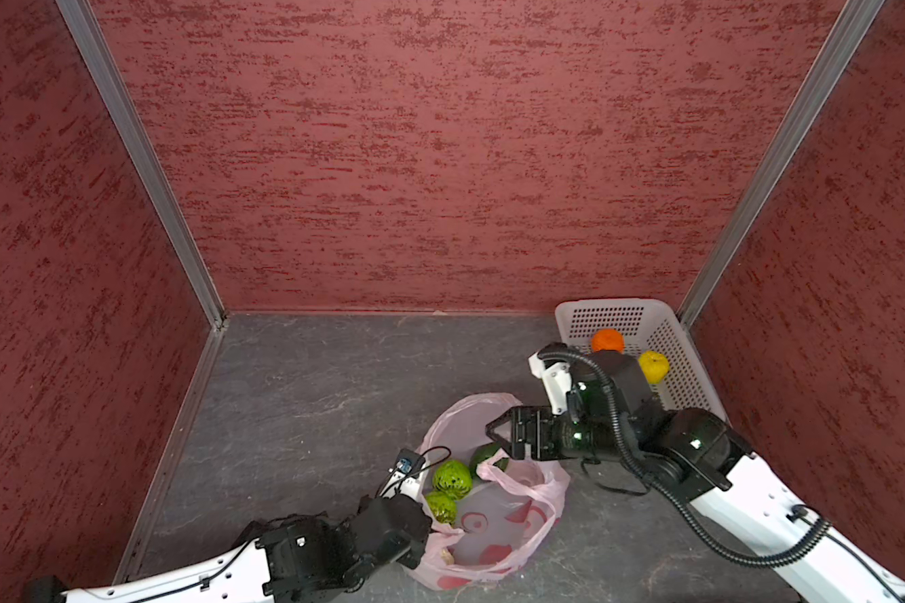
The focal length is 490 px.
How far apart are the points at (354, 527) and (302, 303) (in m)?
0.824
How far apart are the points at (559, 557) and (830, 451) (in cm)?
48.8
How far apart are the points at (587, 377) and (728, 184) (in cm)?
77.4
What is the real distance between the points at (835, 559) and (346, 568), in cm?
44.8
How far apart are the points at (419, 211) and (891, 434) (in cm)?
87.9
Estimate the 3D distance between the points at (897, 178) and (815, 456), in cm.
45.6
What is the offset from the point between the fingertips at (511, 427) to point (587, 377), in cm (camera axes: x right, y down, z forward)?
4.8, -7.7, -18.9
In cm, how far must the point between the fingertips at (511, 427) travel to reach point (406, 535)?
24.3
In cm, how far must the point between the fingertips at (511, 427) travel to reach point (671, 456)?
26.0
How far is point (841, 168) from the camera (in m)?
0.814
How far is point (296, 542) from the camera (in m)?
0.512
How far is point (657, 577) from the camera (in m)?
0.846
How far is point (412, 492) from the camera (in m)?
0.642
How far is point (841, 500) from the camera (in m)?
0.805
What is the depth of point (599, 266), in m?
1.161
